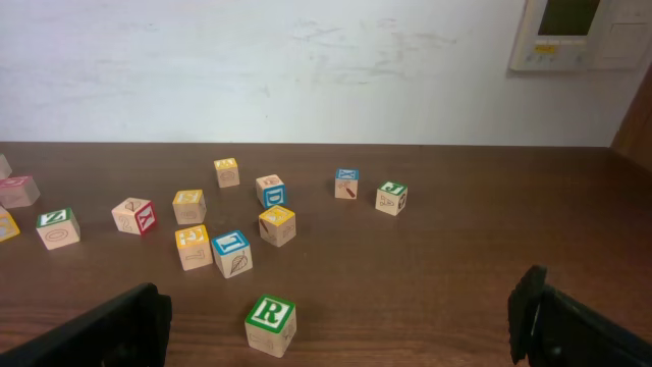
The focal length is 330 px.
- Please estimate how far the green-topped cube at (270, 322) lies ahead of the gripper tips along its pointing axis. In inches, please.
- About 4.4 inches.
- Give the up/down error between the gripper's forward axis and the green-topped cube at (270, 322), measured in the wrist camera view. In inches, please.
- Down 5.1 inches.
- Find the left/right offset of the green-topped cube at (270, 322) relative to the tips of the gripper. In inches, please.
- Left 1.6 inches.
